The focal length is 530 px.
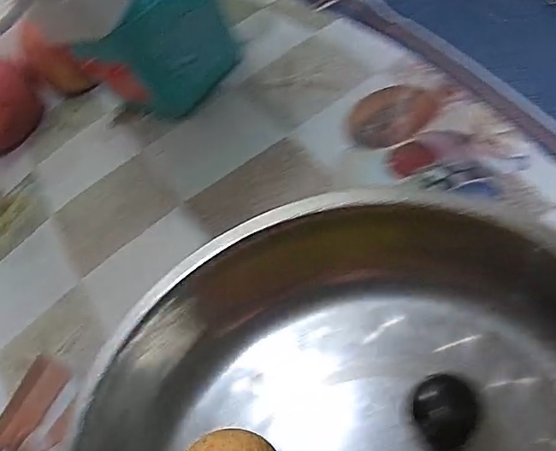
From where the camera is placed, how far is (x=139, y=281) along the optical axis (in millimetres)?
247

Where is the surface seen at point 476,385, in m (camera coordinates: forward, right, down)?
(0.178, 0.075, 0.056)

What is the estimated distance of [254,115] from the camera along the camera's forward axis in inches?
11.47

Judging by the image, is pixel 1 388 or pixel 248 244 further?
pixel 1 388

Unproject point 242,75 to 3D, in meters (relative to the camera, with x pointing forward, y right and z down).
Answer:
(0.316, -0.020, -0.094)

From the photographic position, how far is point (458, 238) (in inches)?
7.39

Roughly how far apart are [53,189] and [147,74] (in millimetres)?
97

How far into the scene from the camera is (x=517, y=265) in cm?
17.7

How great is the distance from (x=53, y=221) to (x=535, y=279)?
0.257 metres

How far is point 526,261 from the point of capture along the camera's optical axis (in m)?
0.174

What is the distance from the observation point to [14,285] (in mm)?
276

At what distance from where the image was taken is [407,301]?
202 mm

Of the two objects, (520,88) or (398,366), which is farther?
(520,88)

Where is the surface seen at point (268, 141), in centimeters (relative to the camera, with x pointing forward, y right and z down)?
(27.6, -0.5, -4.5)

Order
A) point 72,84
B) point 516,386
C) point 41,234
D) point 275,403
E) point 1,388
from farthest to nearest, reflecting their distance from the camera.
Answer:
point 72,84 → point 41,234 → point 1,388 → point 275,403 → point 516,386

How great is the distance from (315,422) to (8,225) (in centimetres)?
23.7

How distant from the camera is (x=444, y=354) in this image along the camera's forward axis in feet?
0.617

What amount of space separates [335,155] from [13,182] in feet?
0.744

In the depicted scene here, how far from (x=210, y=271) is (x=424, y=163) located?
112 mm

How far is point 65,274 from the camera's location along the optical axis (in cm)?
26.6

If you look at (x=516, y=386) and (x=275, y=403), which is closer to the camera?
(x=516, y=386)

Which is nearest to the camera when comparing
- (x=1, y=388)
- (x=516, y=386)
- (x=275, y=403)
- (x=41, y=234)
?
(x=516, y=386)

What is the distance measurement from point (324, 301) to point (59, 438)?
0.452 ft
